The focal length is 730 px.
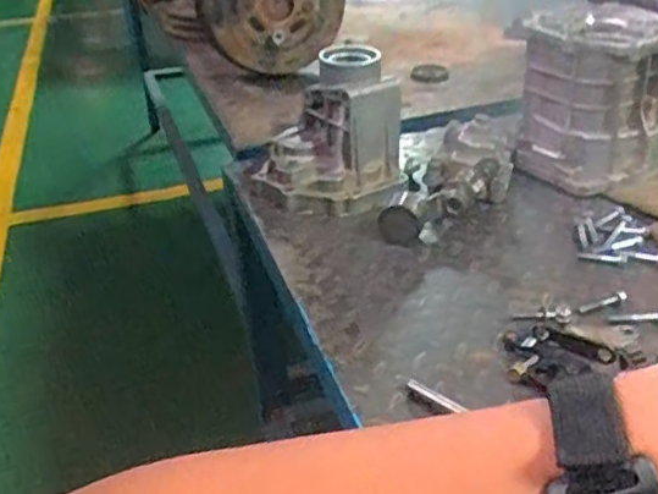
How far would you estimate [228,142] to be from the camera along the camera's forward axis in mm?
1024

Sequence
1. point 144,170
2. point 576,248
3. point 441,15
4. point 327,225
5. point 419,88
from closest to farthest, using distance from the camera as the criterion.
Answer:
point 576,248 < point 327,225 < point 419,88 < point 441,15 < point 144,170

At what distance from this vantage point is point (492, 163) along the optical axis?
767 mm

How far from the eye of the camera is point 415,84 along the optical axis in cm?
112.5

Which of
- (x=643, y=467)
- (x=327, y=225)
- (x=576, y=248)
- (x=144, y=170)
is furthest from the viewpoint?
(x=144, y=170)

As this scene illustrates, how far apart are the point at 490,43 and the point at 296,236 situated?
0.670 metres

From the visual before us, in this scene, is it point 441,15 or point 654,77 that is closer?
point 654,77

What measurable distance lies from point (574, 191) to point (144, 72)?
138.8cm

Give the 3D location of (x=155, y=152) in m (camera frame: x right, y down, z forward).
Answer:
(-0.513, -0.280, 2.184)

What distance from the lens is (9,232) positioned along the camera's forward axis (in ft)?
6.549

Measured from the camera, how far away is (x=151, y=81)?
1922 mm

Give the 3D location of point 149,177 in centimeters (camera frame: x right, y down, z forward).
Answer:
(-55.3, -21.3, 227.4)

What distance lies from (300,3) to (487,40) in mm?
376

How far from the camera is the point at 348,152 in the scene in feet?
2.636

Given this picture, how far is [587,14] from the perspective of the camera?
0.846 m

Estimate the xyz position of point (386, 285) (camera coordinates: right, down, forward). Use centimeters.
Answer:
(5.6, 3.7, 70.6)

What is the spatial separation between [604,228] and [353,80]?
0.308 meters

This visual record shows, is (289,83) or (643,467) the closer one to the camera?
(643,467)

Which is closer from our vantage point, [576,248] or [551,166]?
[576,248]

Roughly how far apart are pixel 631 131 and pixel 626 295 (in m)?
0.230

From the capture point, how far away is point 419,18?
4.734ft

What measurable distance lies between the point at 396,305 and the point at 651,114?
37.7cm

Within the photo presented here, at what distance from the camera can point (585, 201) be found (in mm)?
804
